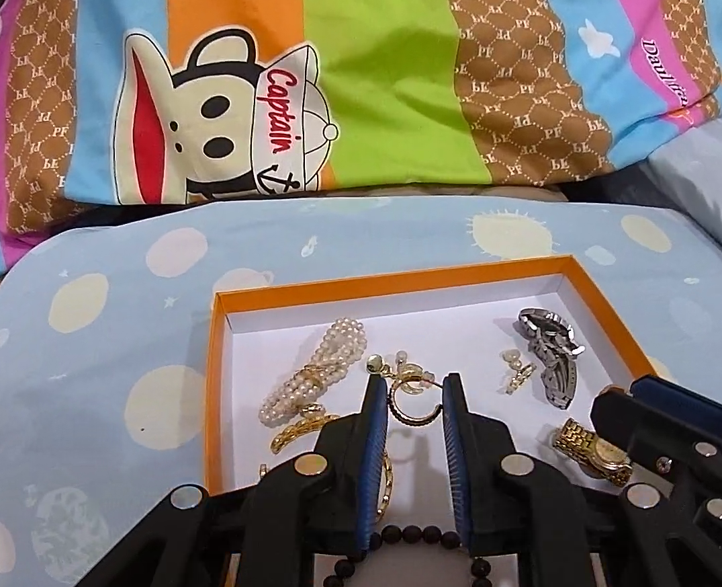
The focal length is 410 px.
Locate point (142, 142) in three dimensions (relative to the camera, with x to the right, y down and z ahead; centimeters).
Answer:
(-20.2, -13.2, 31.8)

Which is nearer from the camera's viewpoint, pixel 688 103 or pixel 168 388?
pixel 168 388

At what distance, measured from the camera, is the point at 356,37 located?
32.7 centimetres

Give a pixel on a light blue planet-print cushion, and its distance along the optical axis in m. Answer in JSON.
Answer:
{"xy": [98, 326], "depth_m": 0.222}

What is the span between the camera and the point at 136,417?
182 millimetres

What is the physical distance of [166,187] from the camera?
1.104 feet

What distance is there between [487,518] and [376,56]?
379mm

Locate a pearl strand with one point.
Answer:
(313, 372)

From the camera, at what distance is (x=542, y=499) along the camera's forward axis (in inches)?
2.52

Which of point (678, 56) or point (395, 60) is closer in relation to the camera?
point (395, 60)

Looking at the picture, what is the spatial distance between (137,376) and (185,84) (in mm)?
239

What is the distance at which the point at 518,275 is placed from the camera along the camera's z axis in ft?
0.745

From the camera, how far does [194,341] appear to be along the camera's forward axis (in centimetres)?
21.7

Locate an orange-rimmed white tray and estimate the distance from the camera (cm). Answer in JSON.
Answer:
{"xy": [385, 282], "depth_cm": 21.5}

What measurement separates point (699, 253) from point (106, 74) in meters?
0.571

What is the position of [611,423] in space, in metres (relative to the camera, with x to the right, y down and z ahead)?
(0.083, 0.045, 0.117)

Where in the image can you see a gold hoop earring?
[413,410]

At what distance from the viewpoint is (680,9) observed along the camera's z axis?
0.389m

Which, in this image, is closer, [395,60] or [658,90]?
[395,60]

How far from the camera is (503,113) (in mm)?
352

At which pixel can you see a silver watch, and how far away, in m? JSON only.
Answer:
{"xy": [551, 356], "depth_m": 0.198}

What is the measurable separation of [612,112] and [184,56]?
1.391 feet

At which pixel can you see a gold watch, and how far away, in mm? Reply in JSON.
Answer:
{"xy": [594, 450], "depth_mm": 158}
